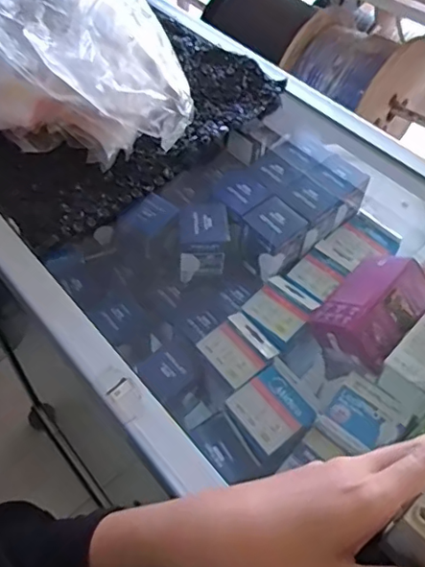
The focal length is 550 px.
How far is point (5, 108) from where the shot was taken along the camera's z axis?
52.6 centimetres

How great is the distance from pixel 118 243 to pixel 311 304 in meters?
0.240

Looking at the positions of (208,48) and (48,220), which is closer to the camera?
(48,220)

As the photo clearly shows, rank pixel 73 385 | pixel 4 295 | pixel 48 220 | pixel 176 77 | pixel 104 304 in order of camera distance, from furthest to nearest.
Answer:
pixel 73 385, pixel 4 295, pixel 104 304, pixel 176 77, pixel 48 220

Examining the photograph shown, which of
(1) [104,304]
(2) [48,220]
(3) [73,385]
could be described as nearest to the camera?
(2) [48,220]

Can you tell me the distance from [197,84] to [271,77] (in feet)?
0.283

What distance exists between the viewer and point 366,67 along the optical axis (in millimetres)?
1211

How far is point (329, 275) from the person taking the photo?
616mm

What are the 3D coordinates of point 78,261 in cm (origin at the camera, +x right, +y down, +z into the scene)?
(-16.2, -2.7, 65.2)

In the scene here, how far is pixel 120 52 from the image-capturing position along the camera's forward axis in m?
0.540

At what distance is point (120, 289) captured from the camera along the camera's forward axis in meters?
0.623

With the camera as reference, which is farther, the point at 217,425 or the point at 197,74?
the point at 197,74

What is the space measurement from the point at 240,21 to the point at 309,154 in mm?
930

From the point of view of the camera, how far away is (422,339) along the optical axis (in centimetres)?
52.0

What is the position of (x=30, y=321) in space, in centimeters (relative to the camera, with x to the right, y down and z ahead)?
(-54.6, 11.4, 162.3)

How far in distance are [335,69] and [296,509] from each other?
1.166 metres

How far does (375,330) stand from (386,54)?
2.890ft

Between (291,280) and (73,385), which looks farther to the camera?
(73,385)

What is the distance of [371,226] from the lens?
2.157ft

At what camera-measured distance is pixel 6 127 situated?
52.5cm

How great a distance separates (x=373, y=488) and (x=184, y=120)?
0.394m

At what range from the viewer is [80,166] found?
53.2 cm

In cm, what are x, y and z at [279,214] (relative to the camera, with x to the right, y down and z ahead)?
(7.2, -7.5, 59.3)
